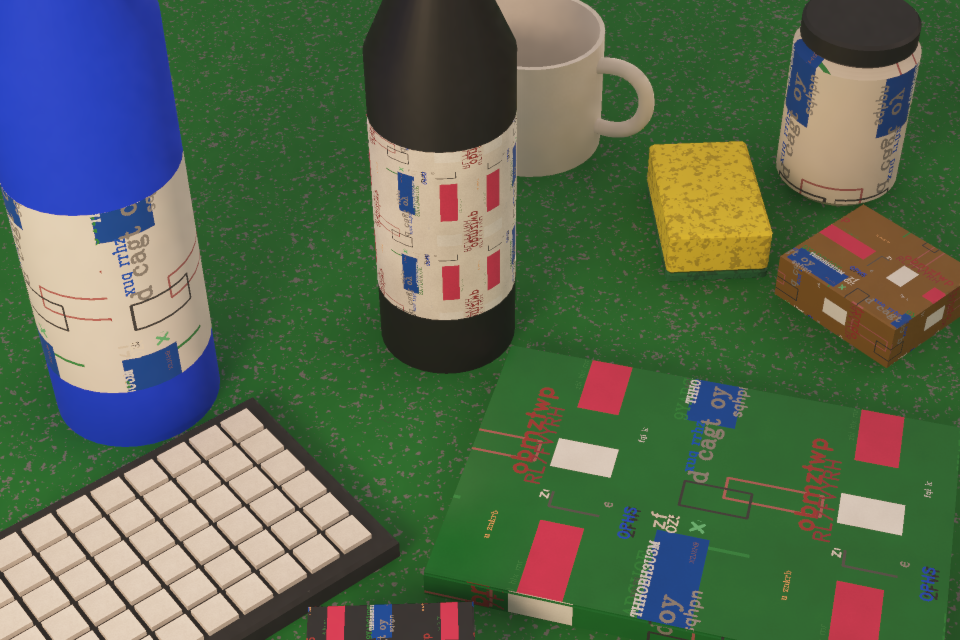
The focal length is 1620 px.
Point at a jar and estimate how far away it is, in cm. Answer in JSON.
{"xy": [848, 99], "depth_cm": 93.9}
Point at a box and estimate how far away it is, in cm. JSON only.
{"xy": [872, 284], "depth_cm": 89.7}
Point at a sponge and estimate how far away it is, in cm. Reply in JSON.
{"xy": [708, 211], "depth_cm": 93.9}
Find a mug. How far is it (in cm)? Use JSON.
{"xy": [565, 89], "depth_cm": 98.3}
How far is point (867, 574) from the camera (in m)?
0.764
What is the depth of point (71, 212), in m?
0.745
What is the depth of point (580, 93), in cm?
99.3
